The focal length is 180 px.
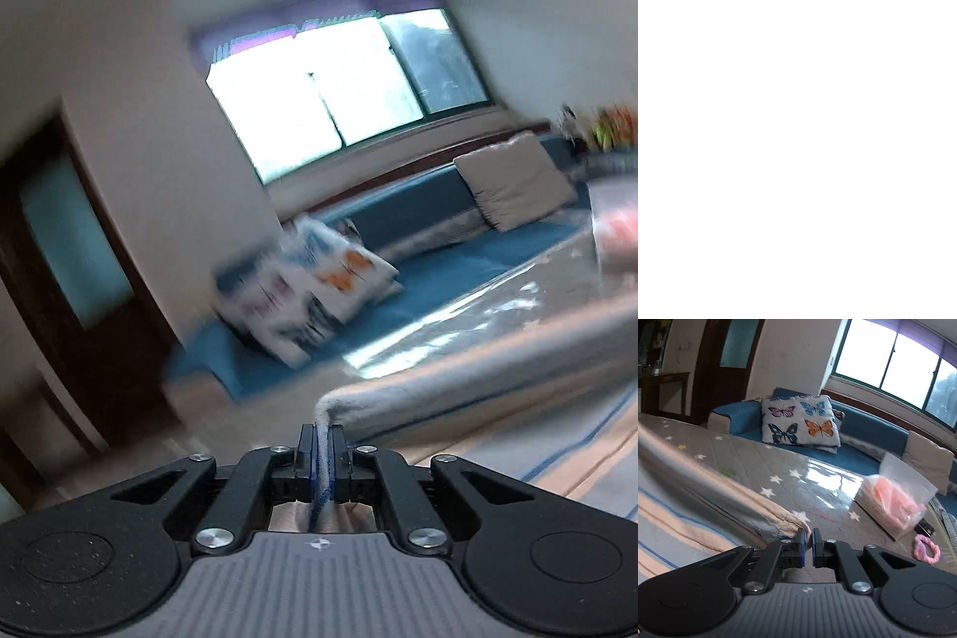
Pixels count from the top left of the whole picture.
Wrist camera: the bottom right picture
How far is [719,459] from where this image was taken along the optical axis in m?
0.362

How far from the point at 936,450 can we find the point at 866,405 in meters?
0.926

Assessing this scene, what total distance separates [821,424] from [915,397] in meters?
1.749

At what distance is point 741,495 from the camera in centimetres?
15.5

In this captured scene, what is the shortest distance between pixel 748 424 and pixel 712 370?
1.494m

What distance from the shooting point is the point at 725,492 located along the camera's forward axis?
156 millimetres

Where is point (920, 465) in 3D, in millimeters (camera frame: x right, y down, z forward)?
(1151, -144, 1440)

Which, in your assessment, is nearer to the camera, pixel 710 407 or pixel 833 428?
pixel 833 428

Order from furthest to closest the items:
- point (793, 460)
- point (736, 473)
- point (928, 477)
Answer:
point (928, 477), point (793, 460), point (736, 473)

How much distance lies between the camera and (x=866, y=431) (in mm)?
1601

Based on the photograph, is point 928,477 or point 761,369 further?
point 761,369

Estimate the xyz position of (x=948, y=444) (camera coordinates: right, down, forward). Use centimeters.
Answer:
(216.8, -54.0, 194.4)

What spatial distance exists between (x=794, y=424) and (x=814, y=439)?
7.50 inches

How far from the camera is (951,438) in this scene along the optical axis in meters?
1.909

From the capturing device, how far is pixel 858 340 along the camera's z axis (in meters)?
1.856

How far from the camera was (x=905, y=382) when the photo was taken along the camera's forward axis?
195.5 cm

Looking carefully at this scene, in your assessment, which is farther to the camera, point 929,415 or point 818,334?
point 929,415

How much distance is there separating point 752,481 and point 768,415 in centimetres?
119.9

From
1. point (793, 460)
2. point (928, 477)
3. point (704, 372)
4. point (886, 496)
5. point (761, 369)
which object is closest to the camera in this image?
point (886, 496)

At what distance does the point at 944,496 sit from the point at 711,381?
310.6 centimetres

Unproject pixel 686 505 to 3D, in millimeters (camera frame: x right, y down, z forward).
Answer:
(-124, 28, 174)

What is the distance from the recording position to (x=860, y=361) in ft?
6.581

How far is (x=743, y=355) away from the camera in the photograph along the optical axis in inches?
83.15
